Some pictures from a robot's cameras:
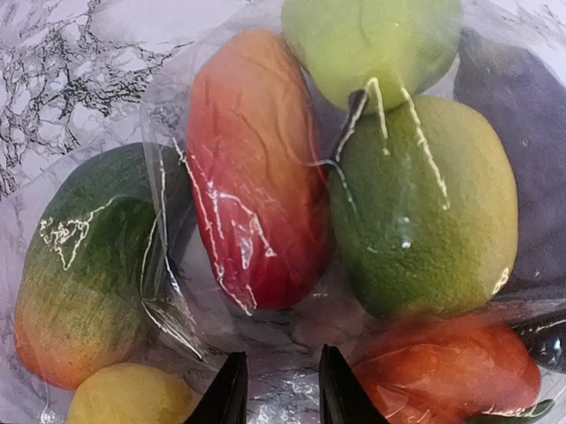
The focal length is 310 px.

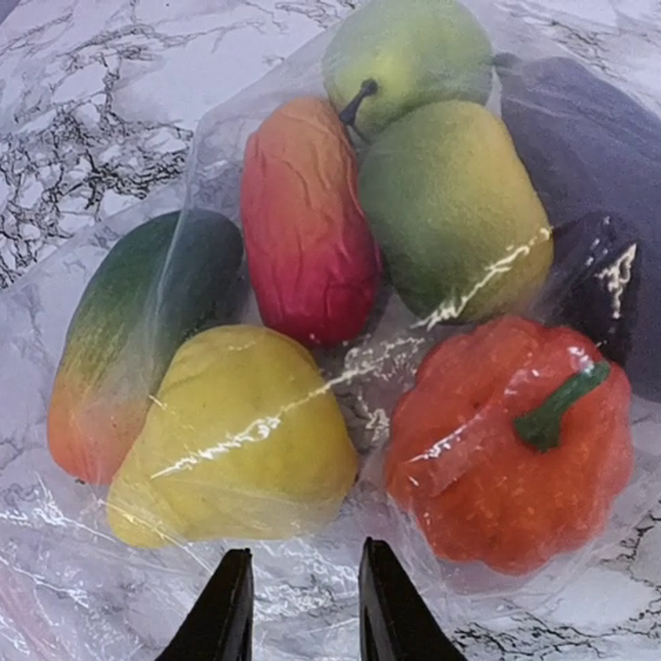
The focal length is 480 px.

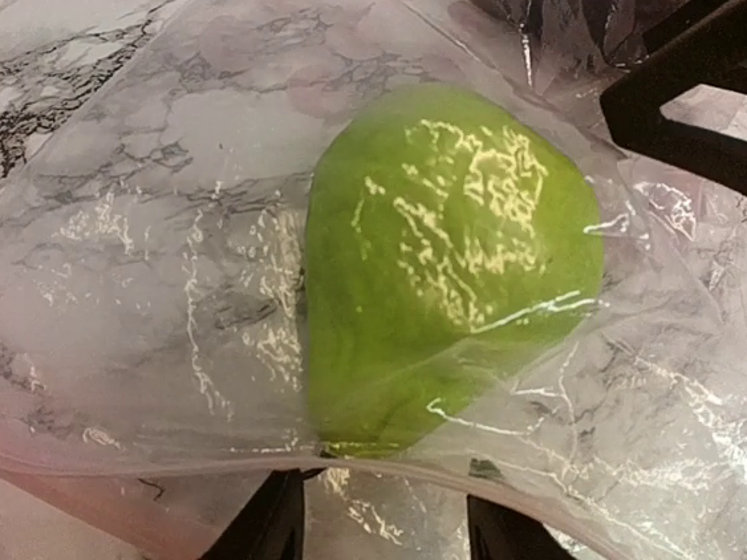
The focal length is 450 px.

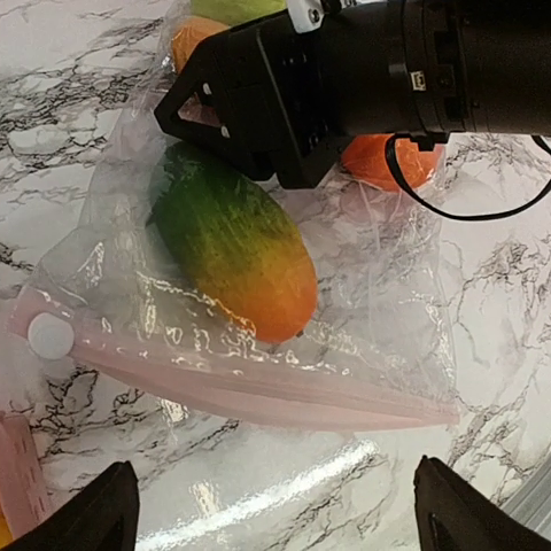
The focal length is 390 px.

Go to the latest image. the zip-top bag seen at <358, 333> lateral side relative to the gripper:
right
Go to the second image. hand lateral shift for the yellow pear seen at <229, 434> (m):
left by 0.020
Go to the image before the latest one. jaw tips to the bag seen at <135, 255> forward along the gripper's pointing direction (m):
0.049
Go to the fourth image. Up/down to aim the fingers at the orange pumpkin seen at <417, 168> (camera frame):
up
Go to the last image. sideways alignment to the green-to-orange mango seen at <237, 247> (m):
left by 0.018
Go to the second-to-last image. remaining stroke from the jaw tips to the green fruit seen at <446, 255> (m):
0.017
